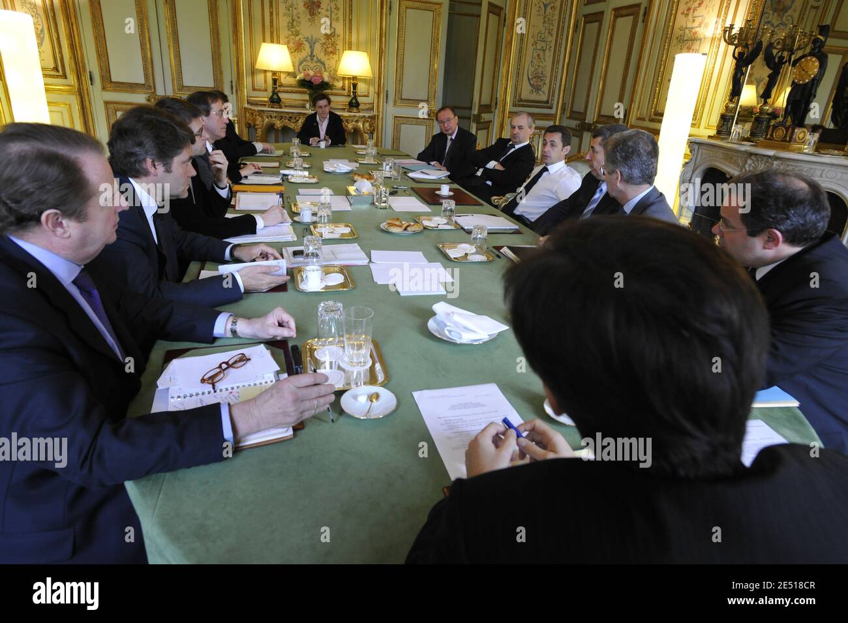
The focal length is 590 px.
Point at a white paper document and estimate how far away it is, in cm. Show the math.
Position in the image: (461, 419)
Endpoints: (432, 438), (500, 391)
Apparent size = √((500 − 432)² + (438 − 391)²) = 83 px
Actual size ≈ 17.3 cm
Distance = focal length × actual size / apparent size = 590 × 17.3 / 83 = 123.0 cm
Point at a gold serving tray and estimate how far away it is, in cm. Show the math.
Position in the image: (349, 374)
Endpoints: (304, 354), (387, 376)
Apparent size = √((387 − 304)² + (376 − 354)²) = 86 px
Actual size ≈ 20.0 cm
Distance = focal length × actual size / apparent size = 590 × 20.0 / 86 = 137.2 cm
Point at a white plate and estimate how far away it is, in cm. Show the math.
Position in the image: (443, 336)
Endpoints: (426, 325), (492, 339)
Apparent size = √((492 − 426)² + (339 − 325)²) = 67 px
Actual size ≈ 17.8 cm
Distance = focal length × actual size / apparent size = 590 × 17.8 / 67 = 156.7 cm
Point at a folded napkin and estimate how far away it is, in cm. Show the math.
Position in the image: (466, 323)
Endpoints: (432, 309), (508, 328)
Apparent size = √((508 − 432)² + (328 − 309)²) = 78 px
Actual size ≈ 20.3 cm
Distance = focal length × actual size / apparent size = 590 × 20.3 / 78 = 153.6 cm
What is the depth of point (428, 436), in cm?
116.6
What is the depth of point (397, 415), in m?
1.223
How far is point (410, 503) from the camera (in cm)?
101.8
